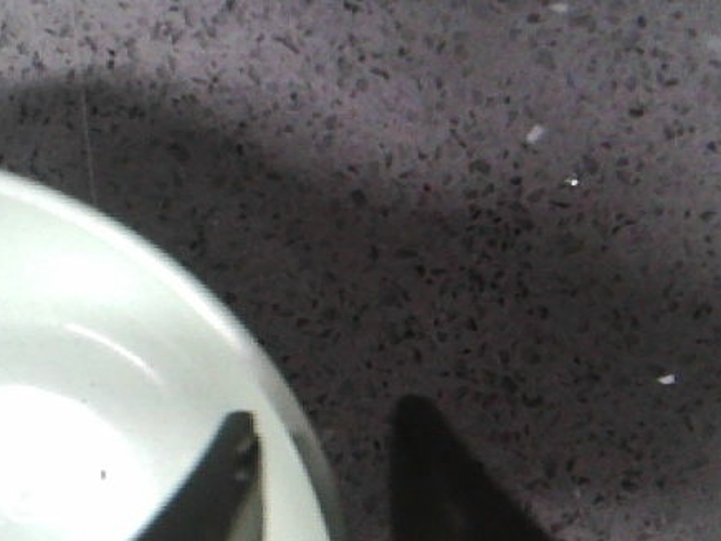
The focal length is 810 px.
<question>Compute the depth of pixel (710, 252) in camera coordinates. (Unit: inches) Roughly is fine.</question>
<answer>6 inches.</answer>
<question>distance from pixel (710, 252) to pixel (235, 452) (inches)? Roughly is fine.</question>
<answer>4 inches.</answer>
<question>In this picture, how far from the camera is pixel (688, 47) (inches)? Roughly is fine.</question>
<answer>6 inches.</answer>
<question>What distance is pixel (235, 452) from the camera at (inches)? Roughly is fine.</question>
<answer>4 inches.</answer>
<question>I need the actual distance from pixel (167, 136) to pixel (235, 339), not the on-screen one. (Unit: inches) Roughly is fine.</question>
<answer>3 inches.</answer>
